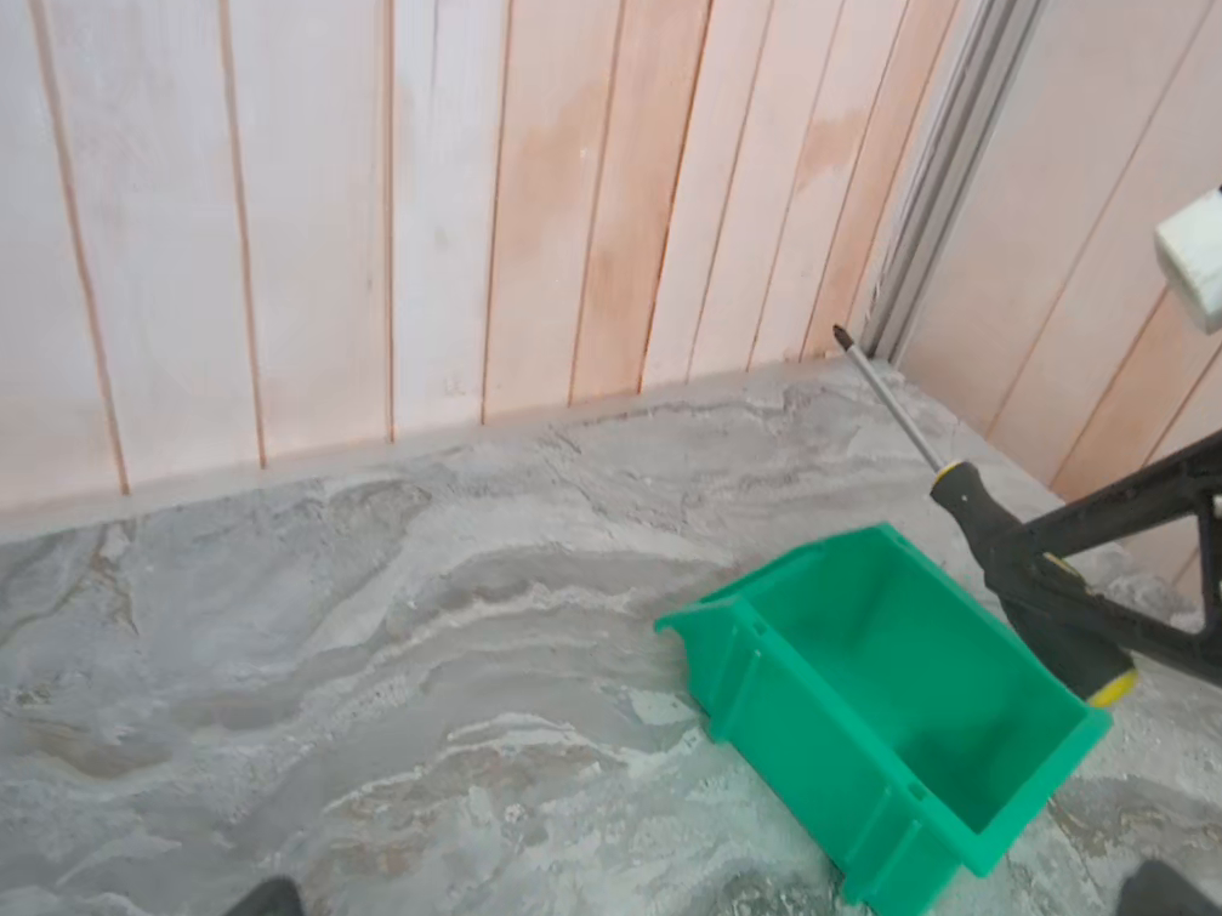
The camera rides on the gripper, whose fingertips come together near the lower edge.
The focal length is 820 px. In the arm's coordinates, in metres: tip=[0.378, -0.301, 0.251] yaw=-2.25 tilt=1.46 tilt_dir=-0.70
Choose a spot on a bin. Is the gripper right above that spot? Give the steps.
Bin: pixel (782, 707)
Going straight down, the gripper lands: below the picture
Offset right in the picture ≈ 0.069 m
Offset up in the picture ≈ 0.185 m
Picture right, in the arm's axes = (cos(yaw), sin(yaw)) = (cos(-2.25), sin(-2.25)) = (-0.628, -0.778)
Picture up, in the arm's axes = (-sin(yaw), cos(yaw)) = (0.778, -0.628)
Move = offset right × picture right + offset up × picture up = 0.069 × (-0.628, -0.778) + 0.185 × (0.778, -0.628) = (0.101, -0.170) m
Goal = tip + move = (0.378, -0.301) + (0.101, -0.170) = (0.479, -0.471) m
Length of the move = √(0.101² + (-0.170)²) = 0.198 m
Lined up (within 0.02 m)? 0.198 ≥ 0.02, so no
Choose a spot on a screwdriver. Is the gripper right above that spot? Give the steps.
Screwdriver: pixel (970, 505)
Going straight down, the gripper lands: below the picture
Offset right in the picture ≈ 0.092 m
Offset up in the picture ≈ 0.154 m
Picture right, in the arm's axes = (cos(yaw), sin(yaw)) = (cos(-2.25), sin(-2.25)) = (-0.628, -0.778)
Picture up, in the arm's axes = (-sin(yaw), cos(yaw)) = (0.778, -0.628)
Move = offset right × picture right + offset up × picture up = 0.092 × (-0.628, -0.778) + 0.154 × (0.778, -0.628) = (0.062, -0.168) m
Goal = tip + move = (0.378, -0.301) + (0.062, -0.168) = (0.440, -0.469) m
Length of the move = √(0.062² + (-0.168)²) = 0.179 m
Lined up (within 0.02 m)? 0.179 ≥ 0.02, so no
